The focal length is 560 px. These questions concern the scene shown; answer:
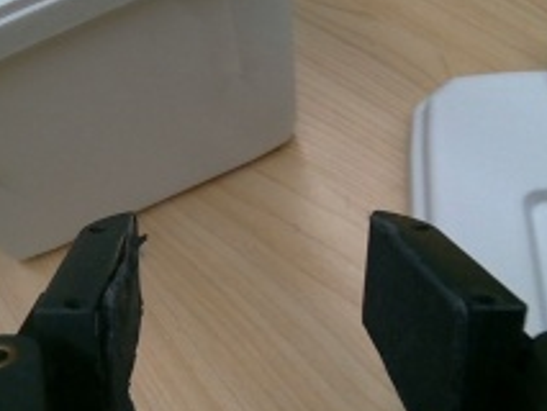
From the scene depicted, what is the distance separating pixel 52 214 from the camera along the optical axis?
0.230 m

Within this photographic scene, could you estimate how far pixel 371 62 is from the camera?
0.297 meters

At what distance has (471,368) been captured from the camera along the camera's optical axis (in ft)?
0.238

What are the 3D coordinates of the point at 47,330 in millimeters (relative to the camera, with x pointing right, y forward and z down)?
(-29, 68, 16)

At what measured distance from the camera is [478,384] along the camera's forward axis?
0.240 ft

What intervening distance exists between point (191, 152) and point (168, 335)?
7.8cm

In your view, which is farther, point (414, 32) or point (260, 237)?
point (414, 32)

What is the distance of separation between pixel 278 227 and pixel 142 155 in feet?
0.224

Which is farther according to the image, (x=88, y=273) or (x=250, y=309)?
(x=250, y=309)

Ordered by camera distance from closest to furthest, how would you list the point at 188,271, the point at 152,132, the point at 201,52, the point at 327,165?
the point at 201,52
the point at 152,132
the point at 188,271
the point at 327,165

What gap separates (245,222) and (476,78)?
0.117 m

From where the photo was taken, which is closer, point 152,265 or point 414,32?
point 152,265

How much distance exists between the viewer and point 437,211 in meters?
0.221

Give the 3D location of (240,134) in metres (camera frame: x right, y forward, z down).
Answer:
(-0.015, 0.245, -0.031)

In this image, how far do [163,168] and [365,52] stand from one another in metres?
0.130

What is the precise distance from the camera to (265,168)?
0.881 feet

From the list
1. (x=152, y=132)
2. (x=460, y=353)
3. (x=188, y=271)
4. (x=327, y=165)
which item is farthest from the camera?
(x=327, y=165)

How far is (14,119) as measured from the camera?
17.9 cm

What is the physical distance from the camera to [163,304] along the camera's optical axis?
0.236 meters

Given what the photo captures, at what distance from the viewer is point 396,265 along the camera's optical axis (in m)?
0.088

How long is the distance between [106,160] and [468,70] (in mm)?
182

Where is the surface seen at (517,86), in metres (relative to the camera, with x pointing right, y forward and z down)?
(0.101, 0.248, -0.050)

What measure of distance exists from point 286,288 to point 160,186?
73mm
